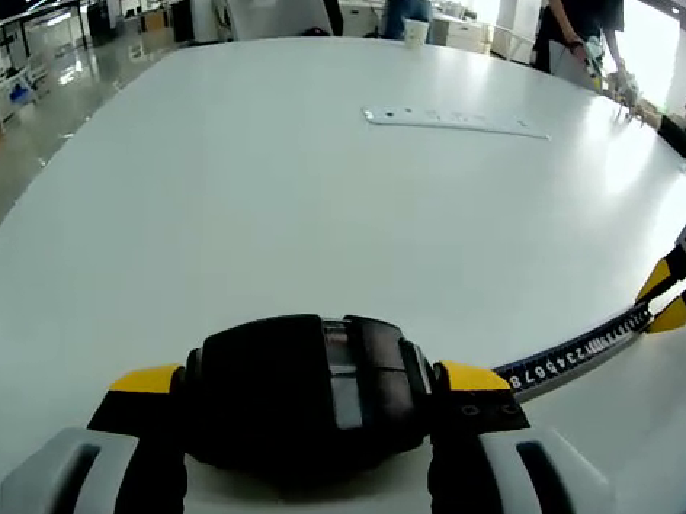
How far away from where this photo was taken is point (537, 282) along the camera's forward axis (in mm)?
194

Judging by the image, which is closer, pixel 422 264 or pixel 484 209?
pixel 422 264

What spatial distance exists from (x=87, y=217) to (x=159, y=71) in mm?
518

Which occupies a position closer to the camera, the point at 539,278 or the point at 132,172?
the point at 539,278

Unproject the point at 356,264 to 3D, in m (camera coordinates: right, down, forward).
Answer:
(0.009, 0.005, 0.194)

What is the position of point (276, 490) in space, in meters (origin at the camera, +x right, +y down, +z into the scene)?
(-0.027, 0.106, 0.107)

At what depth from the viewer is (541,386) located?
5.51 inches

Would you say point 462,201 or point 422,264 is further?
point 462,201

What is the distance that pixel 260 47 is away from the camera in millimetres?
623

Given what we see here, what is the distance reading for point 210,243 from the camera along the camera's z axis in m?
0.20

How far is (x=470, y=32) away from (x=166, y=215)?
335.3 centimetres

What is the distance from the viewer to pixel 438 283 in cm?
18.9

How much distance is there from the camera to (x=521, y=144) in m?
0.34

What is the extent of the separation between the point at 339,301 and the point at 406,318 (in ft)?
0.13

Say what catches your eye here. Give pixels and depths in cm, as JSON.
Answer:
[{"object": "tape measure case", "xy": [303, 386], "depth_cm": 7.4}]

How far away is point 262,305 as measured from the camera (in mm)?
170

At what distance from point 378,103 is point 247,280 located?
1.020ft

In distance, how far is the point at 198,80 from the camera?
0.43 metres
